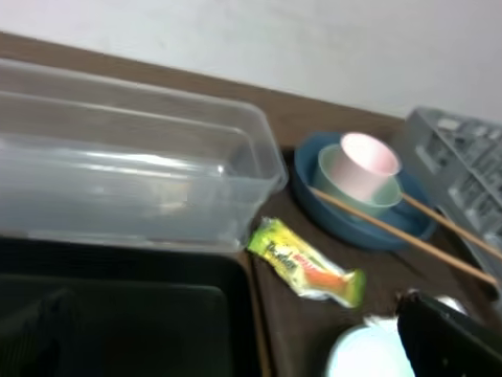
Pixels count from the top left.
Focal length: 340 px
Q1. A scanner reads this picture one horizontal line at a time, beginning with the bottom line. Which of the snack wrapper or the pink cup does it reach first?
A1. the snack wrapper

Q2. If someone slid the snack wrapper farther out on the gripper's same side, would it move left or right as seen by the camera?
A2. right

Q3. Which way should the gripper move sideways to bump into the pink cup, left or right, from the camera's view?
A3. right

